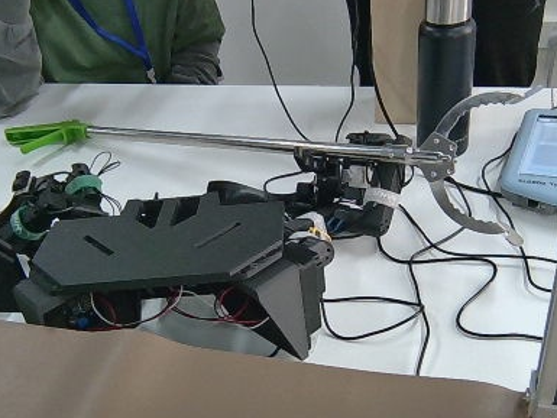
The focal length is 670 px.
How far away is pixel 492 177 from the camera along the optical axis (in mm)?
880

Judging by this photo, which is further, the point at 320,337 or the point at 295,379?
the point at 320,337

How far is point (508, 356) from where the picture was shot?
0.638m

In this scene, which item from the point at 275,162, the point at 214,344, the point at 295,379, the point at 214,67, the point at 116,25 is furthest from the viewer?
the point at 214,67

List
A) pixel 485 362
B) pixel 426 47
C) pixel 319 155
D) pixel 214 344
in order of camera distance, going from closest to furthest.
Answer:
1. pixel 485 362
2. pixel 214 344
3. pixel 319 155
4. pixel 426 47

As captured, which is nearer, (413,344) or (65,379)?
(65,379)

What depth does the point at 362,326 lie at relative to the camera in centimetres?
69.5

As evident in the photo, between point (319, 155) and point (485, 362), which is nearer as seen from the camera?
point (485, 362)

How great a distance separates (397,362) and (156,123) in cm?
64.0

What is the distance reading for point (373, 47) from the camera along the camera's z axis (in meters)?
0.966

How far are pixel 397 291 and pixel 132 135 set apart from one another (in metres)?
0.507

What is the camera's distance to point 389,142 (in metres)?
0.778

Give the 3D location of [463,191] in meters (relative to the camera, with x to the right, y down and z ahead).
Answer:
(0.238, -0.022, 0.864)

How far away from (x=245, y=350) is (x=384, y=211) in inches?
9.06

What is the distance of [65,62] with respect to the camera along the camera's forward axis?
136.9 cm

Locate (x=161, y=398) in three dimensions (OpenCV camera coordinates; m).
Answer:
(-0.091, 0.148, 0.514)

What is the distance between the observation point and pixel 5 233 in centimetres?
77.0

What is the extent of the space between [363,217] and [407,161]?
87 millimetres

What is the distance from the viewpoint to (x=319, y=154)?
0.802m

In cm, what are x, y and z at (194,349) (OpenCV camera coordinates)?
(-7.0, 11.7, 55.2)

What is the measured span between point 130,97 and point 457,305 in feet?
2.449

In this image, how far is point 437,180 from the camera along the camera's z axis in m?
0.730

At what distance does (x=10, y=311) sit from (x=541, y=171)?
2.096ft
